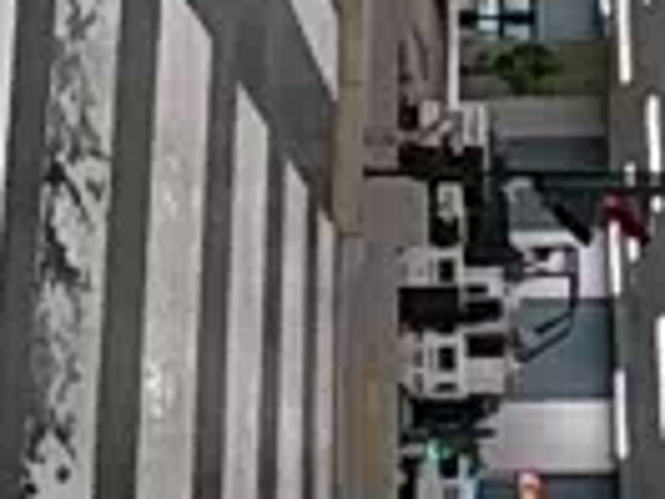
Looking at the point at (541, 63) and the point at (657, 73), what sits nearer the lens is the point at (657, 73).
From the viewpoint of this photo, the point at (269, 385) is 481 centimeters away.
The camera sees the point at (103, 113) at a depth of 299 centimeters.
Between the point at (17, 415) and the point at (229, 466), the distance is 180 centimeters.
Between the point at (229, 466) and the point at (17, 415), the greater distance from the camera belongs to the point at (229, 466).
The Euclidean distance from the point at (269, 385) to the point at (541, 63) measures 966 centimeters.
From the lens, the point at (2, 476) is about 234 centimeters away.
